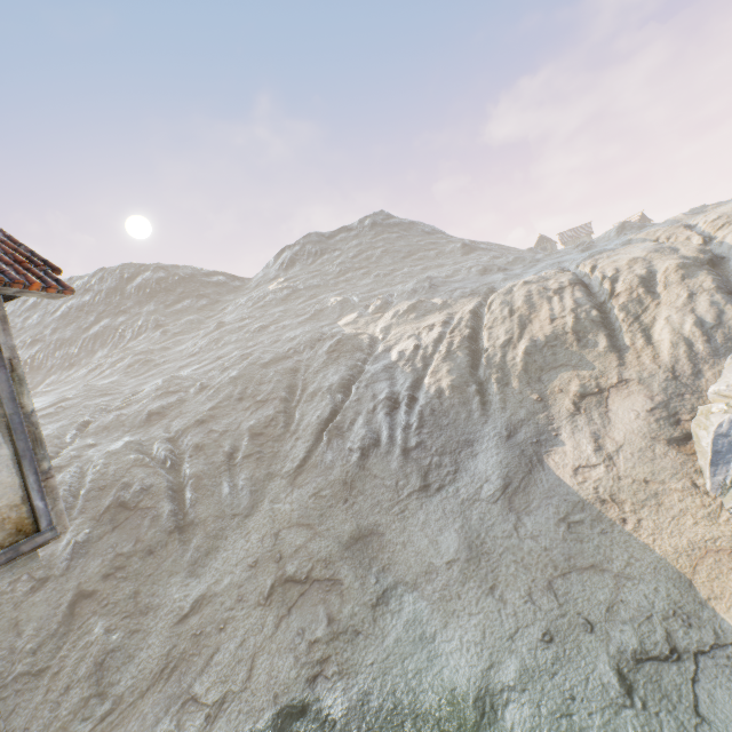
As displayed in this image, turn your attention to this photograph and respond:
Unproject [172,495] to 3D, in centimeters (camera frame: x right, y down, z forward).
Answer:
(-1241, 831, 2342)

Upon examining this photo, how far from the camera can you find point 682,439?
16.0 meters

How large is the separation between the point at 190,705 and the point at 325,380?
23843 millimetres

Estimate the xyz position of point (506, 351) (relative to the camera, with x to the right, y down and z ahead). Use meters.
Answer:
(10.58, -1.08, 27.64)

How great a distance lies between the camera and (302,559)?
17328 mm

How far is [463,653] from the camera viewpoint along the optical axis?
11914mm

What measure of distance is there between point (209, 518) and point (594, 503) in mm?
20046

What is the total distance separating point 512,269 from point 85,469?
5514 cm

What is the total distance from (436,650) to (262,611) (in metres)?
7.38

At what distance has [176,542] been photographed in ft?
66.7

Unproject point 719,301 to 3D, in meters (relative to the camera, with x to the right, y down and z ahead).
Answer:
(20.22, -3.69, 20.91)

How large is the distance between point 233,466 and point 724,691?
24.7 meters

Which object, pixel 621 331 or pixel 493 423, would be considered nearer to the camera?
pixel 493 423

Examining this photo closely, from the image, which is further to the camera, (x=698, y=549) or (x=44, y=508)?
(x=698, y=549)

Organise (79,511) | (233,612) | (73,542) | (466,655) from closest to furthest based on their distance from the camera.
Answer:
(466,655) → (233,612) → (73,542) → (79,511)

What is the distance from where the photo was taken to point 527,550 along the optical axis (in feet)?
47.7

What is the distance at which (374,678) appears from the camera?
11.9 meters

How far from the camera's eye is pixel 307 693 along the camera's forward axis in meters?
11.9

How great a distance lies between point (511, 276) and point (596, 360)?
2685cm

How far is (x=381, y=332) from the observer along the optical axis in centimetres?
4219

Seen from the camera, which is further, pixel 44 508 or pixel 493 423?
pixel 493 423

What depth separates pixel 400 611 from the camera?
46.2 ft

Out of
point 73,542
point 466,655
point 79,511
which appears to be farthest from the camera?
point 79,511
